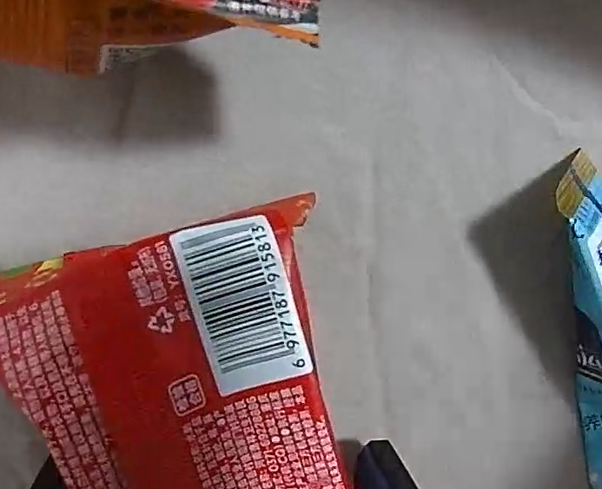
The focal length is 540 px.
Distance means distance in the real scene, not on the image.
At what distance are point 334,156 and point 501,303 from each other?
0.157ft

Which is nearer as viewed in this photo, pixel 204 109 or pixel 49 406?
pixel 49 406

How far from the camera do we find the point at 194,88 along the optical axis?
9.9 cm

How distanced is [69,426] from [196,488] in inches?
0.95

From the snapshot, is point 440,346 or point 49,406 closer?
point 49,406

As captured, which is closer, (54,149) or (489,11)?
(54,149)

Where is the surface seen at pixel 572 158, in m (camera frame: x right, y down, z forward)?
(0.066, -0.022, 0.117)

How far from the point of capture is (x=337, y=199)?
0.104 metres

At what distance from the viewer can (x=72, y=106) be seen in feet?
0.309

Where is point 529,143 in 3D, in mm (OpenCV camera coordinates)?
(53, -24, 115)

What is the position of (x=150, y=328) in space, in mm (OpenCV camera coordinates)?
(-24, 13, 81)

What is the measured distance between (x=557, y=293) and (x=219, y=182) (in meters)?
0.080

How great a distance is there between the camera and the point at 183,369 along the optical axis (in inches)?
3.23

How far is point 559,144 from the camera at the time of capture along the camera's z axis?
0.117 m

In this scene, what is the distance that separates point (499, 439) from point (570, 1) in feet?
0.375

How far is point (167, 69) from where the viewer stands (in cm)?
9.9

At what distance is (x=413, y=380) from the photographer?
0.346 ft

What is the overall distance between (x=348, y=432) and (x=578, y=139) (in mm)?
89

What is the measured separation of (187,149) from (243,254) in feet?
0.086

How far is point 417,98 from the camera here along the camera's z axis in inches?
4.29

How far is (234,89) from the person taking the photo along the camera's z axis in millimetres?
101
